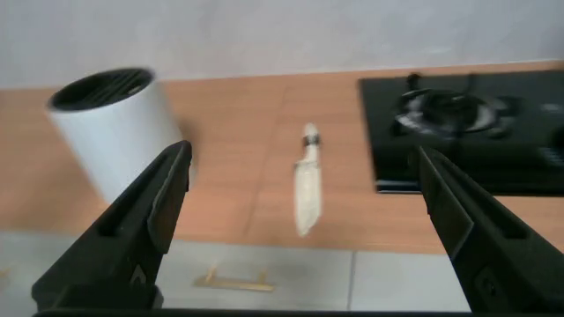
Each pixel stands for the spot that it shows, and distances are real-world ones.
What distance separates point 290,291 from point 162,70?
2.657 feet

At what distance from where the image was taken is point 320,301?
0.355m

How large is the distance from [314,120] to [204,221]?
302 millimetres

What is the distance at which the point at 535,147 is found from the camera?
1.565ft

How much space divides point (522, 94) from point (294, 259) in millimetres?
587

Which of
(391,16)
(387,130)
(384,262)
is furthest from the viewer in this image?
(391,16)

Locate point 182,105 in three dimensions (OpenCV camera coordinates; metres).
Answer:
(-0.237, -0.125, 0.703)

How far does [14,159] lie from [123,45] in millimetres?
449

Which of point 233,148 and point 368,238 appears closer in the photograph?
point 368,238

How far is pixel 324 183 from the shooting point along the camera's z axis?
46.5 centimetres

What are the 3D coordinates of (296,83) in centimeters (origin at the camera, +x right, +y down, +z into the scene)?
(4.1, -18.4, 72.7)

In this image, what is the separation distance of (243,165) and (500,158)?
42.9 centimetres

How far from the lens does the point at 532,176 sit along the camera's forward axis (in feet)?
1.426

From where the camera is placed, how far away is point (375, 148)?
511 millimetres

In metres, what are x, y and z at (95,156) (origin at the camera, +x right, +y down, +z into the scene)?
(-0.247, 0.000, 0.384)

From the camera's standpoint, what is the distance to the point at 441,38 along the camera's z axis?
773 mm

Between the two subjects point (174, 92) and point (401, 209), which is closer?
point (401, 209)

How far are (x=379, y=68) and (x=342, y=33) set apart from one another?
5.83 inches

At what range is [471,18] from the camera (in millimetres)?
735

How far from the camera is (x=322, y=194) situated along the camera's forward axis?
44.8 centimetres

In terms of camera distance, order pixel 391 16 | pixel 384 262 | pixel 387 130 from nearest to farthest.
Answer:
pixel 384 262 < pixel 387 130 < pixel 391 16

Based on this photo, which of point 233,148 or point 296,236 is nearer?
point 296,236

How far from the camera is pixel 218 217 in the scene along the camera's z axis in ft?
1.430
